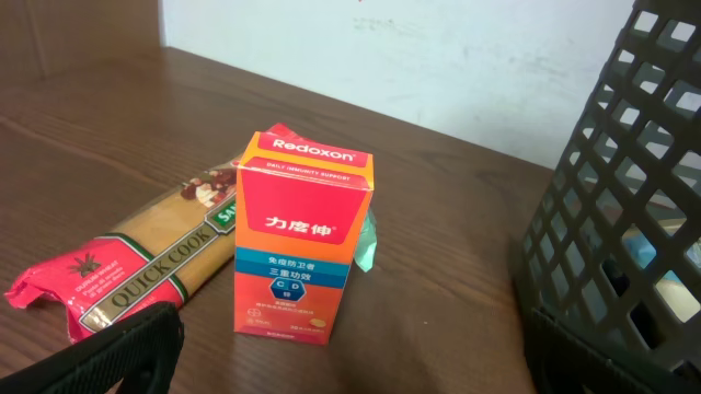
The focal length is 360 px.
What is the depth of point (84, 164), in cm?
36.6
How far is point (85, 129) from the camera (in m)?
0.415
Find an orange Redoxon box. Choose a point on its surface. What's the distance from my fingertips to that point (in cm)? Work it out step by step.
Where the fingertips would meet: pixel (349, 323), depth ≈ 9.5 cm
Orange Redoxon box: pixel (305, 186), depth ≈ 17.7 cm
Forward = object depth - fingertip depth = 17.7 - 9.5 = 8.2 cm
Right of the fingertips ≈ -2.3 cm
Down from the fingertips ≈ -3.9 cm
Total distance = √(forward² + right² + down²) = √(8.2² + (-2.3)² + (-3.9)²) = 9.4 cm
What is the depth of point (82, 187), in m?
0.338
